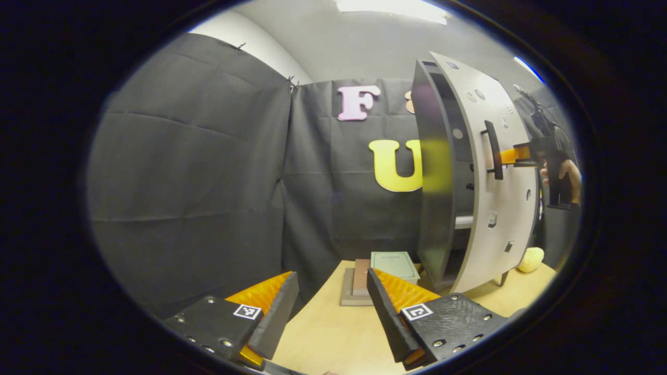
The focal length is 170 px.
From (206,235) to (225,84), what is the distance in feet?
2.694

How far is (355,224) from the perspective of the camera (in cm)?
89.5

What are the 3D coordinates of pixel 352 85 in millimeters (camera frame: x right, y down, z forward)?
(155, -896, 1029)

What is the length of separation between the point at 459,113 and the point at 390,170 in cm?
58.1

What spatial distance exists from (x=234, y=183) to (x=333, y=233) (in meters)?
0.605

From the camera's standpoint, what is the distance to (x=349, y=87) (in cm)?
101.9

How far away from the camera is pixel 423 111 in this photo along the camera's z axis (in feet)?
1.888

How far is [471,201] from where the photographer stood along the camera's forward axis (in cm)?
60.7

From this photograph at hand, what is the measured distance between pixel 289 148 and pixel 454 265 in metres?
1.112

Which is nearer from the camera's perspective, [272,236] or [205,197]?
[205,197]

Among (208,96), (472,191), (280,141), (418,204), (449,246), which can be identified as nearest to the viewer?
(449,246)

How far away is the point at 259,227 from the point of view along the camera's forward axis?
767 millimetres

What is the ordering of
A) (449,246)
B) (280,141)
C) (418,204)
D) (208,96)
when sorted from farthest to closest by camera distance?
(280,141)
(418,204)
(208,96)
(449,246)

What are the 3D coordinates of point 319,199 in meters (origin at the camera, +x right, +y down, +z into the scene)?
(-0.069, 0.060, 0.934)

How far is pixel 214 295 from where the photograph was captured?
43.6cm

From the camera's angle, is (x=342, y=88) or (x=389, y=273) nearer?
(x=389, y=273)

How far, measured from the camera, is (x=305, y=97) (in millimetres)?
1058

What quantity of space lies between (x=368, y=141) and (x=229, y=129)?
766 millimetres

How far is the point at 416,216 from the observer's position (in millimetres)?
827

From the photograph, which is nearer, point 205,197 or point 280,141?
point 205,197

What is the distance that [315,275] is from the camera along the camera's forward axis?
3.022 ft

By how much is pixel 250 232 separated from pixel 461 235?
1011mm

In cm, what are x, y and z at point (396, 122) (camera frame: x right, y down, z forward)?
(41.2, -48.5, 92.6)
